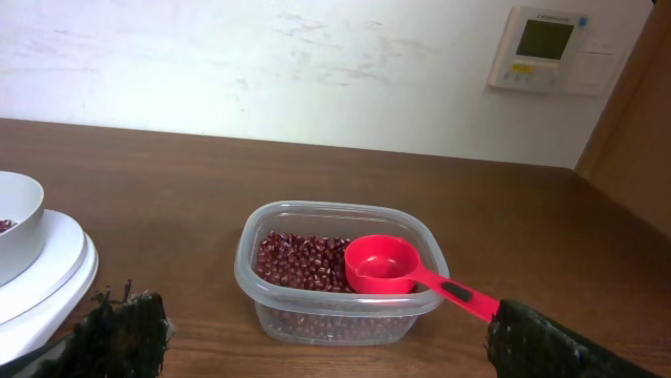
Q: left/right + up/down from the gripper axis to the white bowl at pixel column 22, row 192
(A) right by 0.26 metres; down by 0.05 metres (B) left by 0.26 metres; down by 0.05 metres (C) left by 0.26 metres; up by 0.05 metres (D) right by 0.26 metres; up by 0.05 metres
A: (B) left by 0.26 metres; down by 0.05 metres
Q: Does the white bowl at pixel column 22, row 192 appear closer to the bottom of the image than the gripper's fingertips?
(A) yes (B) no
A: (B) no
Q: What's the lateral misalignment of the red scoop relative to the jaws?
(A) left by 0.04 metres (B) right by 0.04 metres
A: (B) right by 0.04 metres
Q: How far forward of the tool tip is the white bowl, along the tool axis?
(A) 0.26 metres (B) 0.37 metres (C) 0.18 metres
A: (C) 0.18 metres
